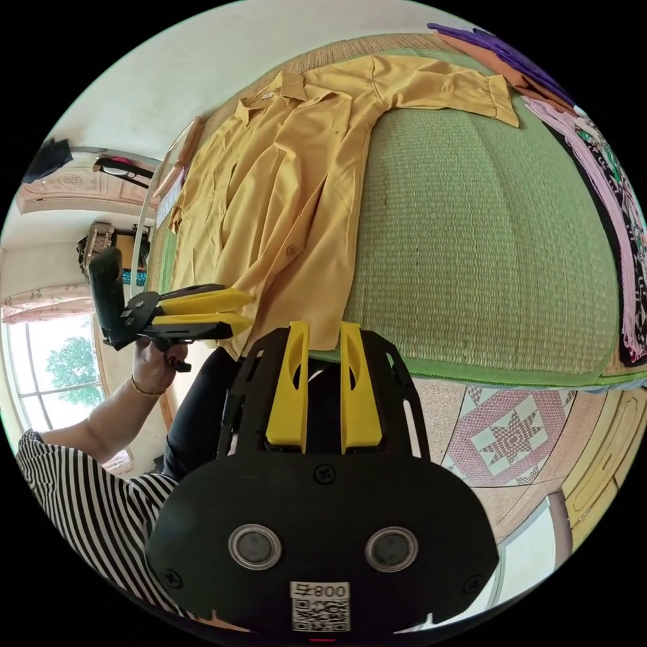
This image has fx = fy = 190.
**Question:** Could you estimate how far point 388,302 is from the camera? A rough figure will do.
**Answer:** About 224 mm.

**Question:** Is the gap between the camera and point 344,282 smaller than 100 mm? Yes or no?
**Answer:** No.

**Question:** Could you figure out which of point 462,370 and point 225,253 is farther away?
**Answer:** Point 225,253.

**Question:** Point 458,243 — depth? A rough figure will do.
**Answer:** About 179 mm.

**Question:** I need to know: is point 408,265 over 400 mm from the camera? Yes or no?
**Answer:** No.

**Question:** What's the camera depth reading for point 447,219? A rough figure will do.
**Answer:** About 184 mm.

